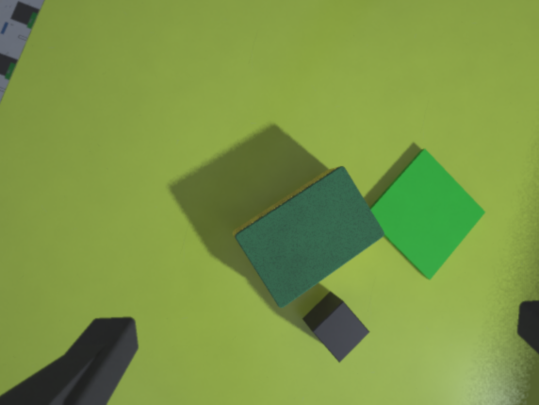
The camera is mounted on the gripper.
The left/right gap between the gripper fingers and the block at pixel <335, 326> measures 0.04 meters right.
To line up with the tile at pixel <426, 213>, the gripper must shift right.
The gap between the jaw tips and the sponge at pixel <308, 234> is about 0.23 meters.
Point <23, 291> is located 0.33 meters from the end effector's fingertips.
